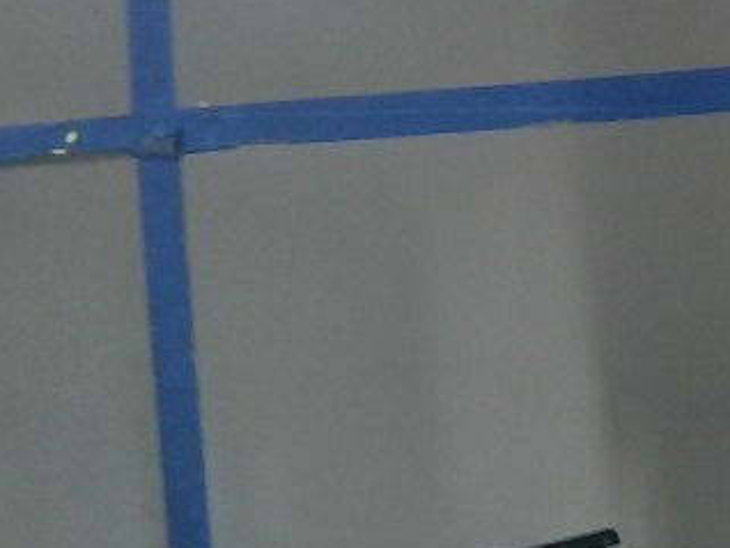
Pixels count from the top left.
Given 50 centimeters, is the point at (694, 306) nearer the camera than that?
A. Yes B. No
A
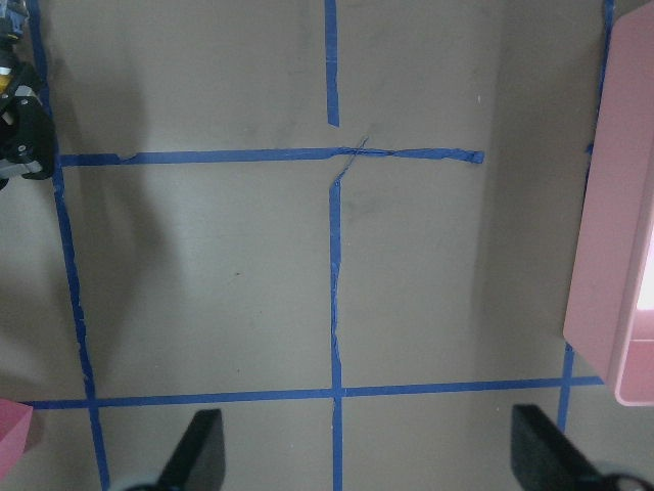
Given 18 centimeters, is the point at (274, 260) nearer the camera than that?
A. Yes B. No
B
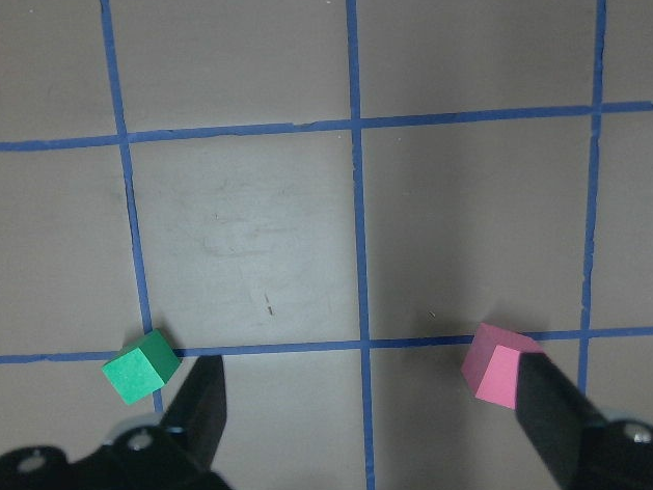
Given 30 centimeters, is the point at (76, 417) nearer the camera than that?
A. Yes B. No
B
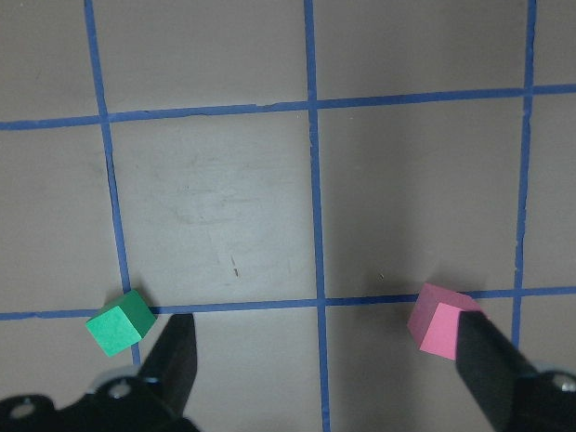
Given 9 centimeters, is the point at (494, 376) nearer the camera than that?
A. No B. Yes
A
